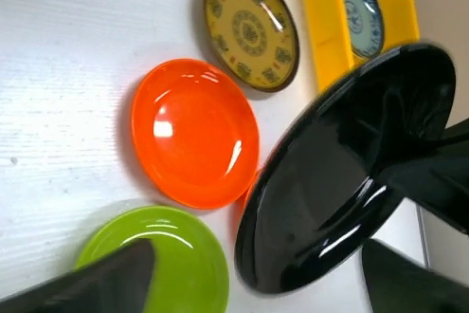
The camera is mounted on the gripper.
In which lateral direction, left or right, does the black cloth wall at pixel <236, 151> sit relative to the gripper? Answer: black cloth wall not visible
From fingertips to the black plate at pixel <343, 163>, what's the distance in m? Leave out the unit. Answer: 0.090
